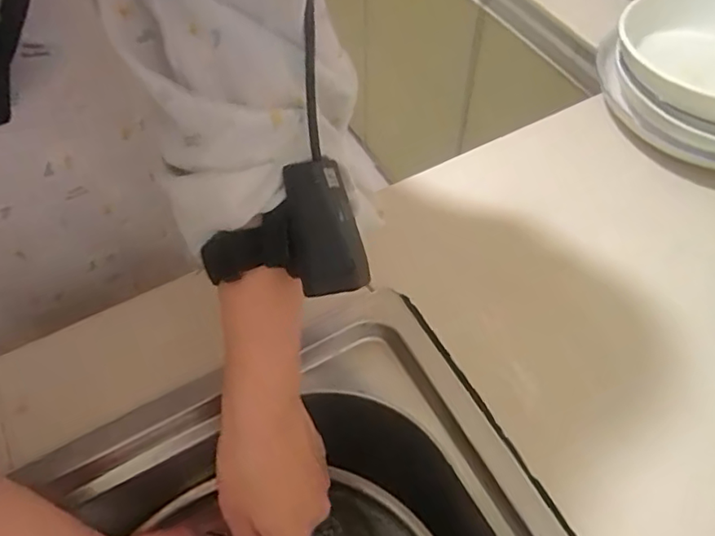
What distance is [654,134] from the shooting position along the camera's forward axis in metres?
0.52

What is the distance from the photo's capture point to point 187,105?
0.29 m

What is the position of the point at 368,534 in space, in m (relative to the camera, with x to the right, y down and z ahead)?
(0.009, 0.197, 0.448)

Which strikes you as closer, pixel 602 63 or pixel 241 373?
pixel 241 373

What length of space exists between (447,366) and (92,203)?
0.28 metres

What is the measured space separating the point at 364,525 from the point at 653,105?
0.43 metres

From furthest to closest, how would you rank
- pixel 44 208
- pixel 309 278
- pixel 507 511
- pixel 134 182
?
1. pixel 134 182
2. pixel 44 208
3. pixel 507 511
4. pixel 309 278

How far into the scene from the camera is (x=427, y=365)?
414 millimetres

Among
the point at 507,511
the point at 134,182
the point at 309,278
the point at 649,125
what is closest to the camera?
the point at 309,278

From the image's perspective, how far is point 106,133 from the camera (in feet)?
1.35

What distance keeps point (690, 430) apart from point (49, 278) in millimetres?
485

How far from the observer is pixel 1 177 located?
1.222ft

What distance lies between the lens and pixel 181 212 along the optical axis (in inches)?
13.14

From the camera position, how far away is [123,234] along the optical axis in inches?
18.65

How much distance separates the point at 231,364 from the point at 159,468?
7.39 inches

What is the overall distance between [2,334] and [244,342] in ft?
0.81

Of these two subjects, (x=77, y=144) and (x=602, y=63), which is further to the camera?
(x=602, y=63)

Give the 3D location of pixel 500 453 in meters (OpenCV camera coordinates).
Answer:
(0.093, 0.118, 0.377)

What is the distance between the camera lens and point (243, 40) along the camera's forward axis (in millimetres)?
286

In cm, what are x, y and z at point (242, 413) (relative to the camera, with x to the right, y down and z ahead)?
(-6.4, 8.1, 33.8)

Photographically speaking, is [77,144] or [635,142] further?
[635,142]

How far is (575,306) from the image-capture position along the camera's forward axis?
1.525 ft

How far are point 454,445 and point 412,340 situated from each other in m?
0.08
